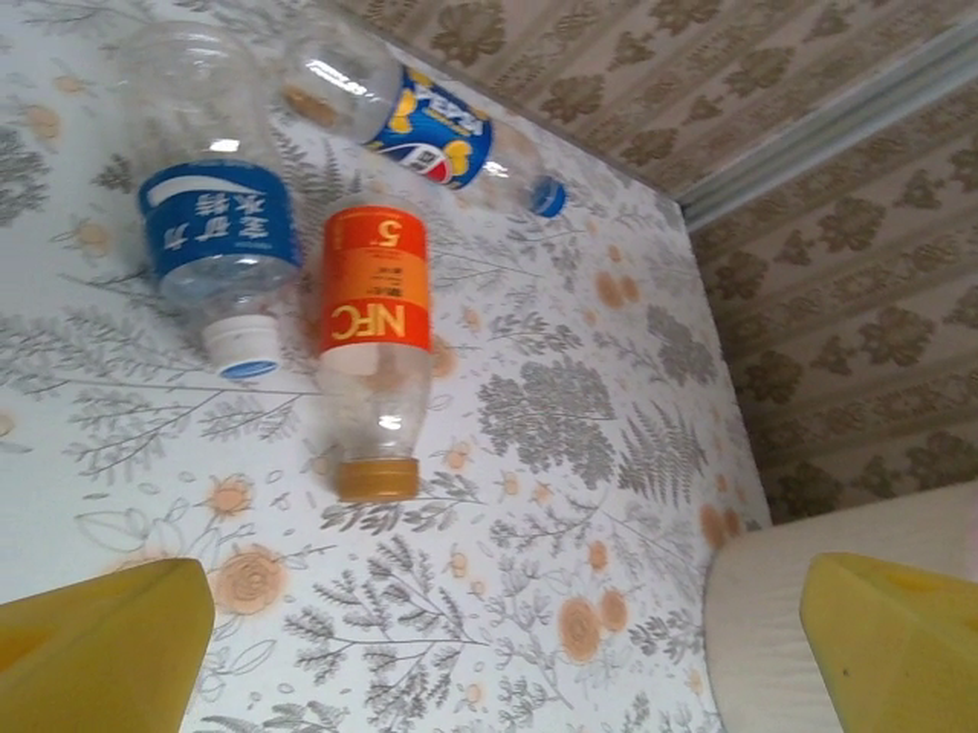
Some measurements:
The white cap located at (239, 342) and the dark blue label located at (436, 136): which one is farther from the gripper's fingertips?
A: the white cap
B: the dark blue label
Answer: B
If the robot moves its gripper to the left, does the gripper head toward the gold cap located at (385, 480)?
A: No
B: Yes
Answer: B
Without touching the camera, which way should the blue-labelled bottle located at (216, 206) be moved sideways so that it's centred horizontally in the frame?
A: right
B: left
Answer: A
